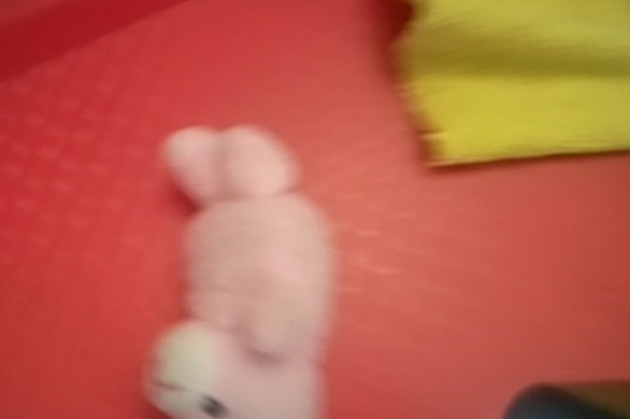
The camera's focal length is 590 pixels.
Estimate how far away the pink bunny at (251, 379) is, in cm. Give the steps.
Physical size ≈ 3.8 cm
Opposite edges: (151, 372), (322, 384)
Size in the image = √((322 − 151)² + (384 − 372)²) = 171 px
Depth = focal length × physical size ÷ size in the image = 590 × 3.8 ÷ 171 = 13.1 cm
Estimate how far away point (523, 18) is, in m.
0.15
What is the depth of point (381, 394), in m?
0.16
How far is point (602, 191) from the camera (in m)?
0.17
